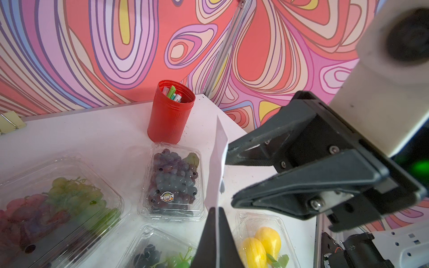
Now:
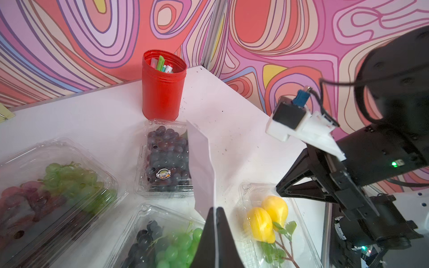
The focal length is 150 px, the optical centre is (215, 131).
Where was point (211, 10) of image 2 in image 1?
[218, 49]
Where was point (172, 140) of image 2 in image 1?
[175, 163]
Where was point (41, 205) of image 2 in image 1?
[46, 220]
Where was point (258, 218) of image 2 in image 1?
[253, 249]
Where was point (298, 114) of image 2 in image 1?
moved
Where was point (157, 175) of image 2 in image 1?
[161, 197]
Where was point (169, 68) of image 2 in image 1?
[179, 96]
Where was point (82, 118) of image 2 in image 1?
[89, 134]
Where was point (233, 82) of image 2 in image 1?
[231, 112]
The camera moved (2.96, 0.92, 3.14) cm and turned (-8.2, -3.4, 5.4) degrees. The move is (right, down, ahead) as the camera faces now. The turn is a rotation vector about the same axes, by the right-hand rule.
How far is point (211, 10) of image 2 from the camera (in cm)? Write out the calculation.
Same point in image 1: (218, 49)
Lens distortion: small, but non-square pixels can throw off triangulation
Estimated depth ≈ 65.4 cm
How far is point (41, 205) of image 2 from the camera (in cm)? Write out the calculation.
Same point in image 1: (46, 220)
Lens distortion: small, but non-square pixels can throw off triangulation
Estimated depth ≈ 20.8 cm
